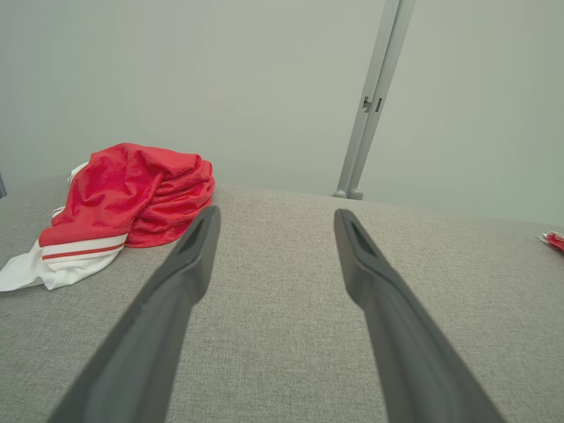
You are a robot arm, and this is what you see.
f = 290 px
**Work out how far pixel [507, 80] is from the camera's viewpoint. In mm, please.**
Maybe 710 mm.

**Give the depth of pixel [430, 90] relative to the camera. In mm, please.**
Maybe 710 mm.

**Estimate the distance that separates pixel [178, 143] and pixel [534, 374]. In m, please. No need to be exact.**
Approximately 0.74 m.

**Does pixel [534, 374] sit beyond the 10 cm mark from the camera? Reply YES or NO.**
YES.

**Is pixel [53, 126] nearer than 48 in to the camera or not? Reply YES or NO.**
YES.

